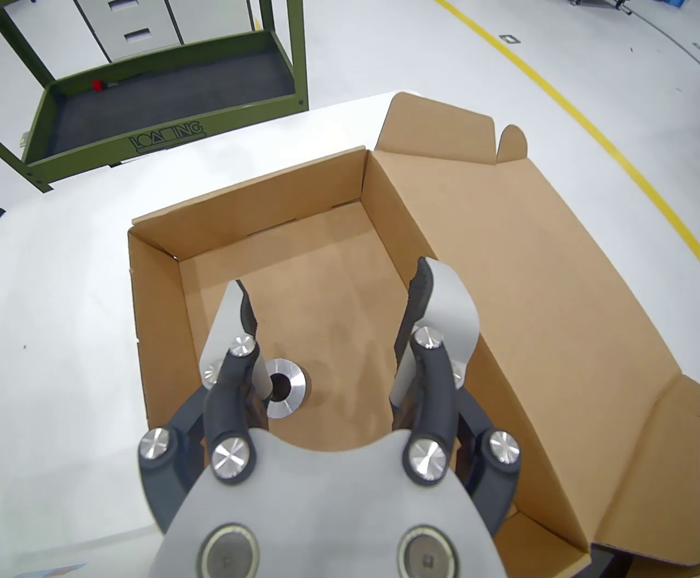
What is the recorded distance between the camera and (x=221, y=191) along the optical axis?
214mm

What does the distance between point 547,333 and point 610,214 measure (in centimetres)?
131.7

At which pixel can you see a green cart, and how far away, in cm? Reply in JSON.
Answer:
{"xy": [164, 98], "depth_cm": 64.3}

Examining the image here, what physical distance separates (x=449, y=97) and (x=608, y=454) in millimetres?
1559

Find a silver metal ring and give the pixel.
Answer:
(282, 388)

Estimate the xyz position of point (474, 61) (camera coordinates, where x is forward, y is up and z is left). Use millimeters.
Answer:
(1422, 1245, -758)

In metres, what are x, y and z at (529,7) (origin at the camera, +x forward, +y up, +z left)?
(1.820, 2.129, -1.469)

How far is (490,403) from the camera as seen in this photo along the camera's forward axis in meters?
0.18

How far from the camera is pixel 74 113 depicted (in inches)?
24.53

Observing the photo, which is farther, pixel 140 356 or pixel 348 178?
pixel 348 178

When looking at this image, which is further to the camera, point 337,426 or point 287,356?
point 287,356

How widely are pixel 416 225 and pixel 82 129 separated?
0.87 meters

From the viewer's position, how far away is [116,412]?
21.5 centimetres

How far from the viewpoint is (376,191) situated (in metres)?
0.25

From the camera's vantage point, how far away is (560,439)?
14.8 centimetres

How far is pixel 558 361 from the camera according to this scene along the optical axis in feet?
0.58

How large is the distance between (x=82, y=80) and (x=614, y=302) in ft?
3.97

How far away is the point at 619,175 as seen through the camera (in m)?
1.12
